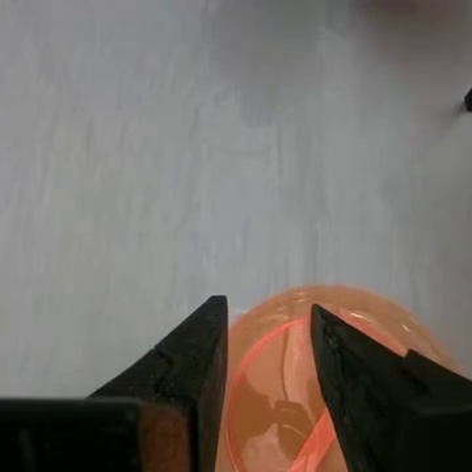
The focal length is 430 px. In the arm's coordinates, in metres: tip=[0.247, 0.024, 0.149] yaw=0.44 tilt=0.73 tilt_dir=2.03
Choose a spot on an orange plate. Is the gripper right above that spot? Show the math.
Orange plate: pixel (289, 380)
Spot straight below the gripper: (245, 364)
Error right in the image ~ 0.027 m
Error up in the image ~ -0.009 m
Image right, in the arm's axes = (cos(yaw), sin(yaw)) = (cos(0.44), sin(0.44)) = (0.905, 0.426)
Image up, in the arm's axes = (-sin(yaw), cos(yaw)) = (-0.426, 0.905)
Move = error right * image right + error up * image up = 0.027 * (0.905, 0.426) + (-0.009) * (-0.426, 0.905) = (0.028, 0.003) m
Target = tip + move = (0.247, 0.024) + (0.028, 0.003) = (0.275, 0.027) m
Length of the move = sqrt(0.028**2 + 0.003**2) = 0.028 m
Lined up (within 0.02 m)? 0.028 >= 0.02, so no
